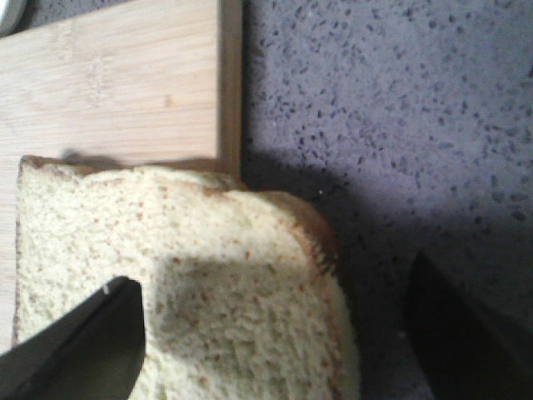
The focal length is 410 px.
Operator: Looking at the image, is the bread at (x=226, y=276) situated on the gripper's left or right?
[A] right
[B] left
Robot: B
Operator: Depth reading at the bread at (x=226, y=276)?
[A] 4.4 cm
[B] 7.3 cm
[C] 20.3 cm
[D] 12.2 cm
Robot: D
